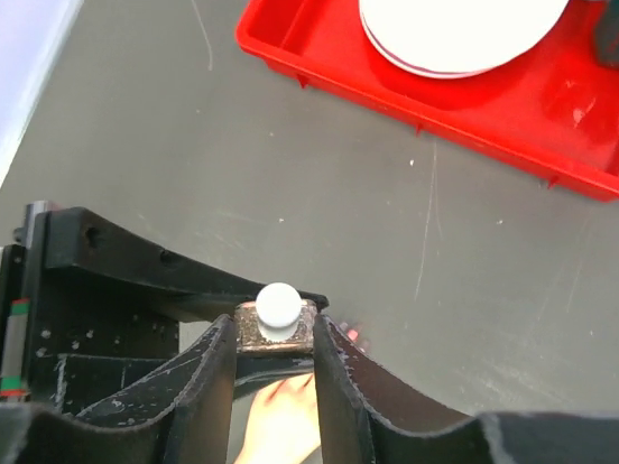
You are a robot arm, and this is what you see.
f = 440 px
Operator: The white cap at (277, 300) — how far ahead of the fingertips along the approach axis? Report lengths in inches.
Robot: 0.2 in
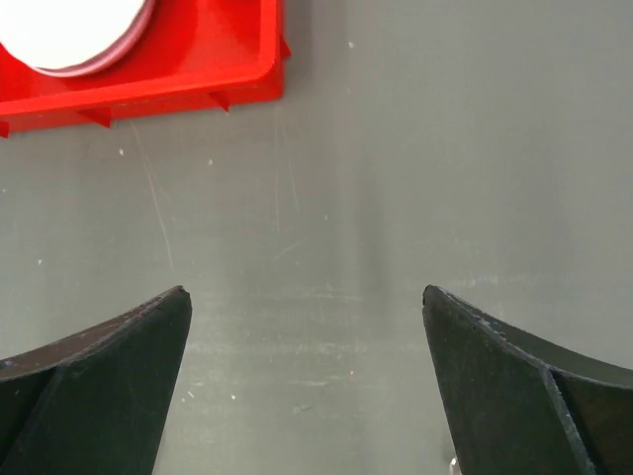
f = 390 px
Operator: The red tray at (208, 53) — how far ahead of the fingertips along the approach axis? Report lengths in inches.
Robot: 13.7 in
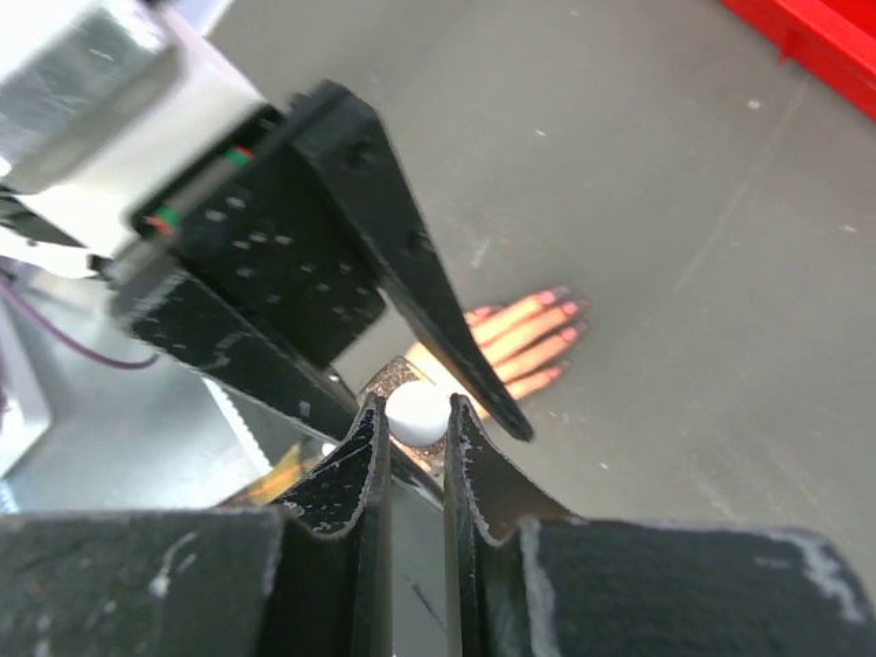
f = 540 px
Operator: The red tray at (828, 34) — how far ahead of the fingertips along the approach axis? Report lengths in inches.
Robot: 10.1 in
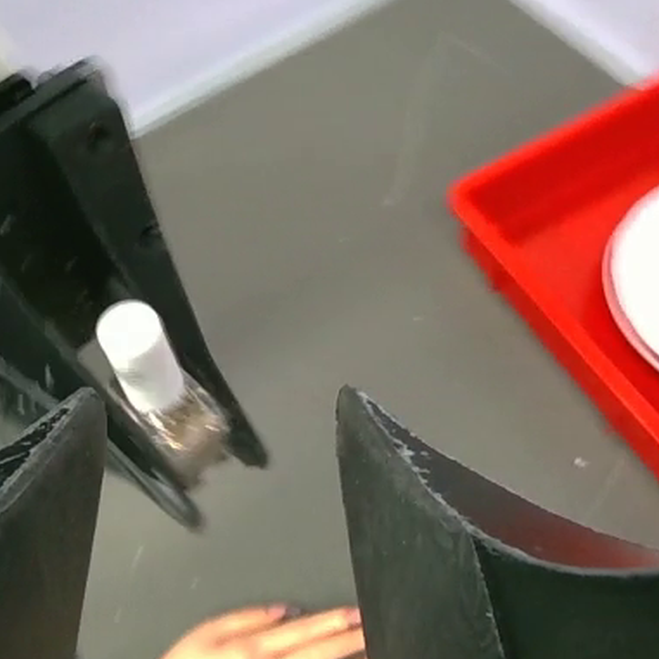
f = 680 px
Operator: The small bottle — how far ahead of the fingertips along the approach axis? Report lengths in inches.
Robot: 0.8 in
